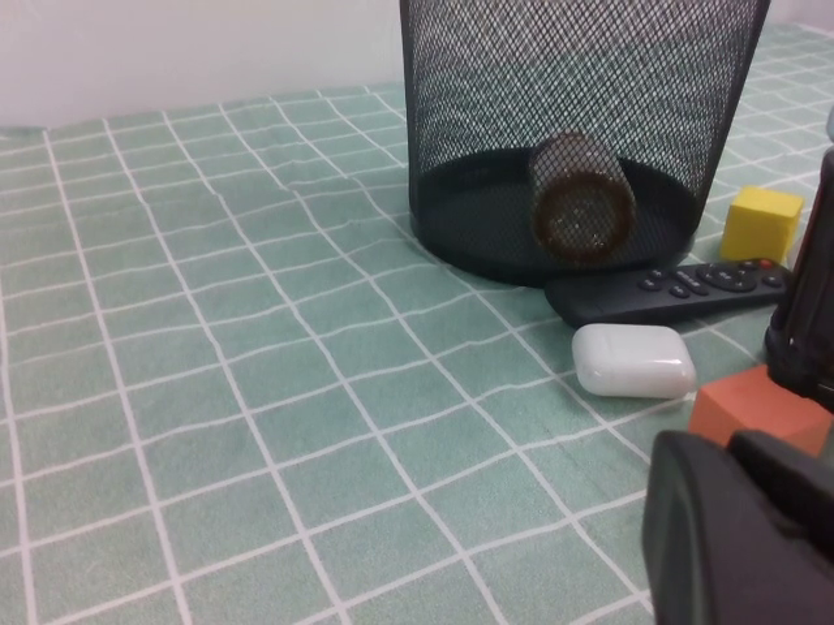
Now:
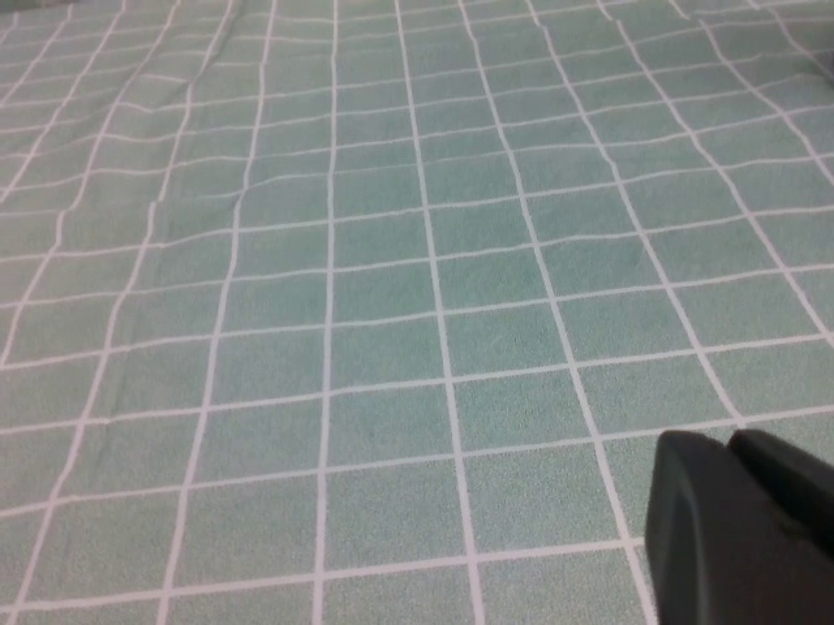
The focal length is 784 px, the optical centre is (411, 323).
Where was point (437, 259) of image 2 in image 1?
[23, 480]
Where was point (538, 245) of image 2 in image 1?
[140, 444]
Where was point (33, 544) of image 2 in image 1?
out of view
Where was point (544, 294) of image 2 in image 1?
[145, 502]
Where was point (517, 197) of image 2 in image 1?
[117, 392]
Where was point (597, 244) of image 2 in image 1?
[202, 433]
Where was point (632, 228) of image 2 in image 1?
[238, 410]
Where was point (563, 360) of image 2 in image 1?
[166, 576]
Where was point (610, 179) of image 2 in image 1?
[215, 360]
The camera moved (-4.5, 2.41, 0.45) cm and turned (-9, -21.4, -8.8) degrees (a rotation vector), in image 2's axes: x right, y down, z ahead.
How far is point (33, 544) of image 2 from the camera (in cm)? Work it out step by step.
In image 1: out of view, so can't triangulate
Depth by eye ≈ 27.2 cm
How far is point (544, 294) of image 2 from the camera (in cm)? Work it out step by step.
In image 1: (145, 502)
Lens distortion: small
With the camera's turn undone = (145, 502) rotated by (9, 21.4, 8.8) degrees = (436, 351)
Parallax in x = 436 − 544 = -108 px
Pixels from centre = 436 − 411 = 25 px
Depth = (focal length × move right − pixels from centre × move ahead) / parallax = (784 × (-4.5) − 25 × 0.45) / (-108) = (-3528 − 11.25) / (-108) = -3539.25 / (-108) = 32.8 cm
